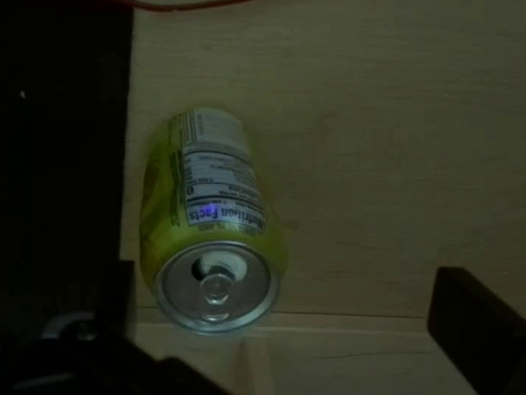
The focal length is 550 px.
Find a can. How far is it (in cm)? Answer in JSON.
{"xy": [211, 235], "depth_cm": 22.2}
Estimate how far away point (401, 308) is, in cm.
40.9
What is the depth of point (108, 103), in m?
0.32
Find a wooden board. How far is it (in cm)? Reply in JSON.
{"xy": [433, 93], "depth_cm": 30.8}
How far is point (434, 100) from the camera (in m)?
0.31
